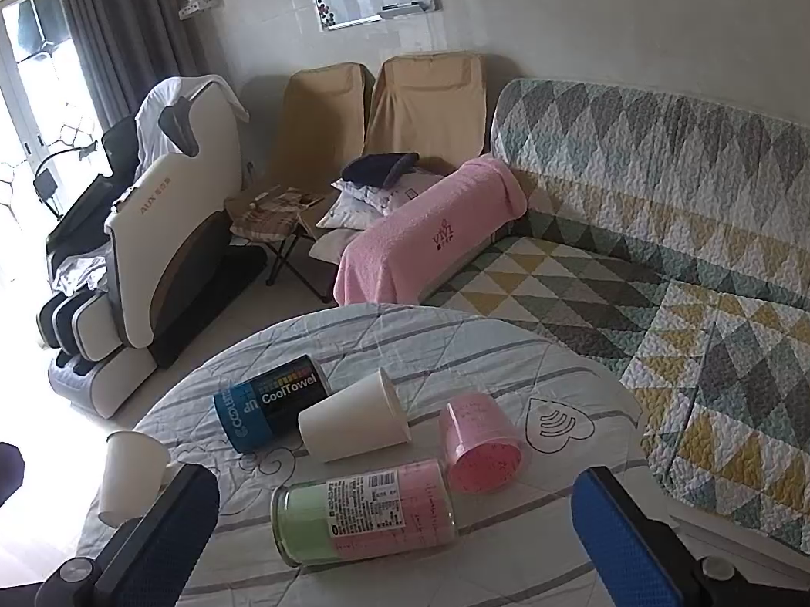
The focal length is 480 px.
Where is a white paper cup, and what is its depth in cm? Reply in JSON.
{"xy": [356, 426], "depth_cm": 40.5}
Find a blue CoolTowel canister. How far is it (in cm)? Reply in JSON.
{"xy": [272, 402], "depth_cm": 44.0}
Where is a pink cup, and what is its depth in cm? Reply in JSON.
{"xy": [481, 444], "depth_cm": 34.7}
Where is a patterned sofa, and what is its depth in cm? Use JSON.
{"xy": [747, 294], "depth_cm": 95.5}
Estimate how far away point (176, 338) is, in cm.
185.5
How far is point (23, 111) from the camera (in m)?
1.784
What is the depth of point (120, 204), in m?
1.505
